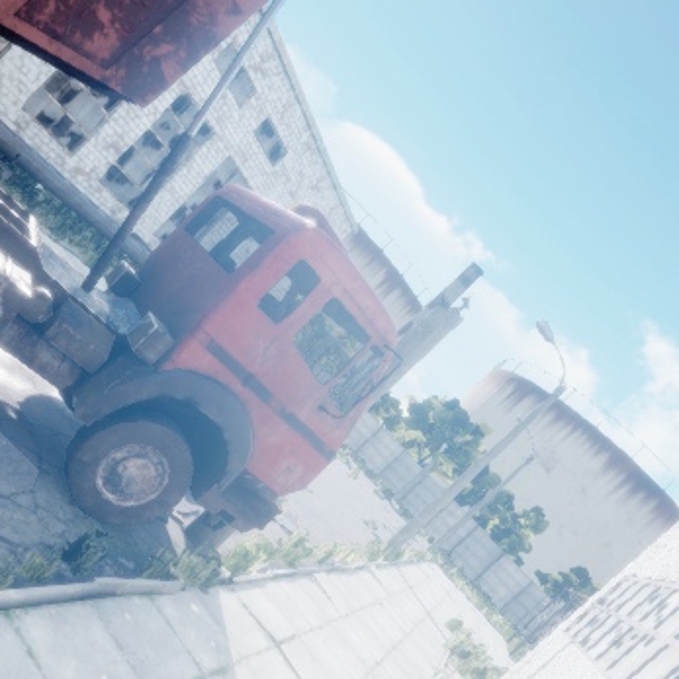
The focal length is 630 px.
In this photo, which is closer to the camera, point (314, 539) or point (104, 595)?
point (104, 595)

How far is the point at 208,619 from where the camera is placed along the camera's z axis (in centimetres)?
654

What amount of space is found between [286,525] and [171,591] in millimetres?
7085

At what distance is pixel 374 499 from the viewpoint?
124ft

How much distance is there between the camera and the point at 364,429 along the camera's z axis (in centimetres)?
5588

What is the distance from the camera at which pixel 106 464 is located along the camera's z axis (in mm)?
6009

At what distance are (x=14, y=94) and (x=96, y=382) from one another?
19430mm

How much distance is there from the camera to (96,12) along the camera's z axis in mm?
4650

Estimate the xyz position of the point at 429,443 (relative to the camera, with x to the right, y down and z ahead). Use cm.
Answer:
(809, 987, 5791)

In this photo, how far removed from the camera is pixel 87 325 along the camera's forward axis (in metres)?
5.98

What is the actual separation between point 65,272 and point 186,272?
1269 mm

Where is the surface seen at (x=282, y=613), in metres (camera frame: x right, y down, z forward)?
(-0.84, 3.99, 8.62)

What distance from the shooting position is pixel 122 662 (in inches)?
184

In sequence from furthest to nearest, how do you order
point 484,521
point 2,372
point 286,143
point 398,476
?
point 484,521 → point 398,476 → point 286,143 → point 2,372

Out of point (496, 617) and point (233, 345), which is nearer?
point (233, 345)

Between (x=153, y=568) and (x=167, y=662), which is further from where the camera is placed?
(x=153, y=568)

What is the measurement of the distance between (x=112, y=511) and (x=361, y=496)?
27.3 meters

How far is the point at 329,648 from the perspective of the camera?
9062 mm

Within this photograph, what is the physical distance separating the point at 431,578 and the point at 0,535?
1066 inches

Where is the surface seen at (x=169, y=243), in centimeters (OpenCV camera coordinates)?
(-219, -117, 798)

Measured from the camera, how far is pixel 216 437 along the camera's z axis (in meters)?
6.83

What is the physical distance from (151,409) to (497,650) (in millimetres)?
26842

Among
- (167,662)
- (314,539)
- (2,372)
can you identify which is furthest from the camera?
(314,539)
